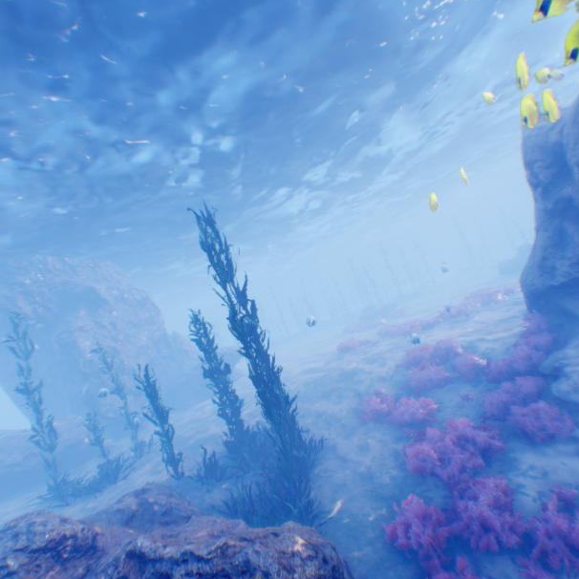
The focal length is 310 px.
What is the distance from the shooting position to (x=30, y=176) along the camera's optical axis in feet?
40.7

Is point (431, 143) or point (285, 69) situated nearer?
point (285, 69)

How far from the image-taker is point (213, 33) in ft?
31.6

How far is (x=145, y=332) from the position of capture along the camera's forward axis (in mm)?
23557

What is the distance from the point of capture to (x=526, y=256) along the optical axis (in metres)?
27.3

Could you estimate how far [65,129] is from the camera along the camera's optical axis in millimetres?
10907

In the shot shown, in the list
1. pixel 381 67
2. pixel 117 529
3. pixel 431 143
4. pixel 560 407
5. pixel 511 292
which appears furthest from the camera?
pixel 431 143

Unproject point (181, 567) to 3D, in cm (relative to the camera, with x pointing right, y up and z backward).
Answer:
(-156, -399, -430)

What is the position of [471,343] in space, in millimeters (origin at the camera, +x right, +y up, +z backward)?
(7479, -2240, -12752)

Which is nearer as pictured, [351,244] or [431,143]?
[431,143]

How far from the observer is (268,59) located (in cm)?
1135

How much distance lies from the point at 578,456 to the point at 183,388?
858 inches

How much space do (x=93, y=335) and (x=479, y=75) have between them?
2806cm

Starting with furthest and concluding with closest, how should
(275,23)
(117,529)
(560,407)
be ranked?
(275,23)
(560,407)
(117,529)

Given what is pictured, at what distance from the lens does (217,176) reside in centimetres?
1796

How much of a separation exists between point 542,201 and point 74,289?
81.9 feet

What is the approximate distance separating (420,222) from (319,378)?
2549 inches

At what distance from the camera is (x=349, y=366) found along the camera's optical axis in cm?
1643

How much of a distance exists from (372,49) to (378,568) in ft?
55.5

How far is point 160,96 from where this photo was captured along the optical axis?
11074 millimetres

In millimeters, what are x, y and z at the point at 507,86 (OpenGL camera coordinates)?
(14397, 13401, -20748)

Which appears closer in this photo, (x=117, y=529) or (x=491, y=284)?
(x=117, y=529)

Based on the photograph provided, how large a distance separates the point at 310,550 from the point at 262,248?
119ft
